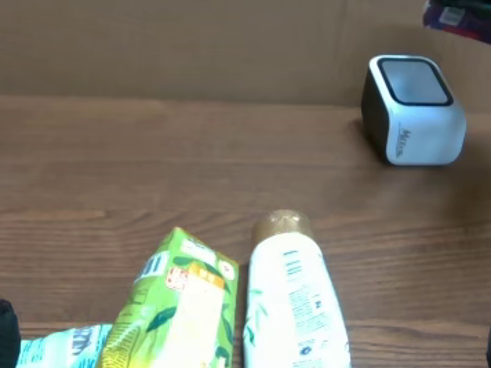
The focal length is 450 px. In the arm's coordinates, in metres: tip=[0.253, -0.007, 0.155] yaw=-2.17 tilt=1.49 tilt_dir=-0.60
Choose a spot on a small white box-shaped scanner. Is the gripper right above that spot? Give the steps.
Small white box-shaped scanner: pixel (414, 112)
Where the gripper would land: below the picture
Gap right in the picture ≈ 0.187 m
Gap up in the picture ≈ 0.376 m
Picture right, in the arm's axes = (cos(yaw), sin(yaw)) = (cos(-2.17), sin(-2.17)) = (-0.564, -0.826)
Picture up, in the arm's axes = (-sin(yaw), cos(yaw)) = (0.826, -0.564)
Move = gap right · picture right + gap up · picture up = 0.187 · (-0.564, -0.826) + 0.376 · (0.826, -0.564) = (0.205, -0.367) m
Target = tip + move = (0.253, -0.007) + (0.205, -0.367) = (0.458, -0.374) m
Distance to move = √(0.205² + (-0.367)²) = 0.420 m
Lined up (within 0.02 m)? 0.420 ≥ 0.02, so no
